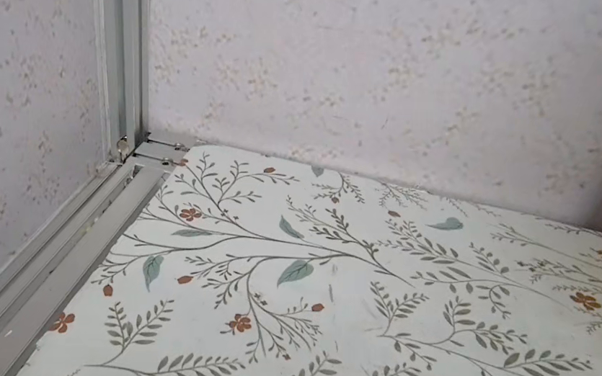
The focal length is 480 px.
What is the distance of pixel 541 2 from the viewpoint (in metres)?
0.408

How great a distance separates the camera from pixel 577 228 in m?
0.432

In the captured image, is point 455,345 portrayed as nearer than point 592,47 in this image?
Yes

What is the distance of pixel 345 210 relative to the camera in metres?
0.397

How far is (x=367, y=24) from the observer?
0.433m

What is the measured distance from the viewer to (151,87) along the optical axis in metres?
0.486

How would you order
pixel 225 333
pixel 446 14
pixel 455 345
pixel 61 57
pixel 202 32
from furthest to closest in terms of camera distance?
1. pixel 202 32
2. pixel 446 14
3. pixel 61 57
4. pixel 455 345
5. pixel 225 333

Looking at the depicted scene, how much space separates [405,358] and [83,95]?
30.1 centimetres

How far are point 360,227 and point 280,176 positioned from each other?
0.271ft

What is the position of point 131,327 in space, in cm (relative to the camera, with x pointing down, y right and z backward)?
(7.6, -9.9, -26.3)

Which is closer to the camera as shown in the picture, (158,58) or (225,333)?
(225,333)

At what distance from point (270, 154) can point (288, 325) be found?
23.4 centimetres

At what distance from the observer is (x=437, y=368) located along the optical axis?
284 millimetres

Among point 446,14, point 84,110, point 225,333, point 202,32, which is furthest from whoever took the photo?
point 202,32

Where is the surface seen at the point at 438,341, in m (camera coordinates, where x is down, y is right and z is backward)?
(0.085, 0.076, -0.302)

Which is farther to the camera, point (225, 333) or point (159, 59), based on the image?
point (159, 59)

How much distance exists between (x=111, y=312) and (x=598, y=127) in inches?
14.92

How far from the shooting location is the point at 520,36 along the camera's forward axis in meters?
0.419

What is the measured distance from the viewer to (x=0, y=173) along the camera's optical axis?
300 mm

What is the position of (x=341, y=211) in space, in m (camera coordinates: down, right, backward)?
(0.019, 0.027, -0.396)

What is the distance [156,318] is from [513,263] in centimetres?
24.8

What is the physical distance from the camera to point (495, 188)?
470 millimetres

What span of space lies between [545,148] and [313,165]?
0.179 meters
